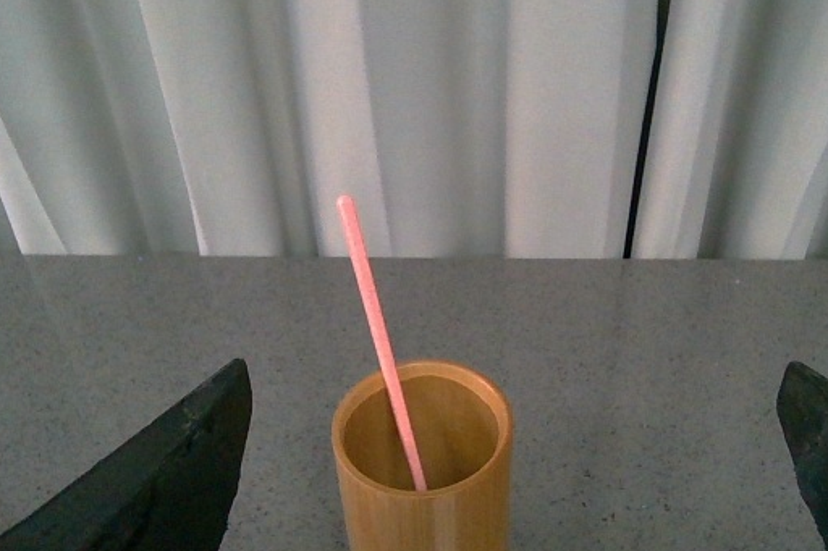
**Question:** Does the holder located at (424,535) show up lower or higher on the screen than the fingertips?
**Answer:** lower

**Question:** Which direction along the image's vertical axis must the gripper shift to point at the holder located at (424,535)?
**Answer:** down

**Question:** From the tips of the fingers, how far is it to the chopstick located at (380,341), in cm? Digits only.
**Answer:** 21.9

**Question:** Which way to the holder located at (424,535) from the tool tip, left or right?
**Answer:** left

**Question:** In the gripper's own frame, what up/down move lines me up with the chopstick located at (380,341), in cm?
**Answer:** down by 13.2

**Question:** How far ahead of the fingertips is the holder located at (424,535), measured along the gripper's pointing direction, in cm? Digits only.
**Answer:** 9.2

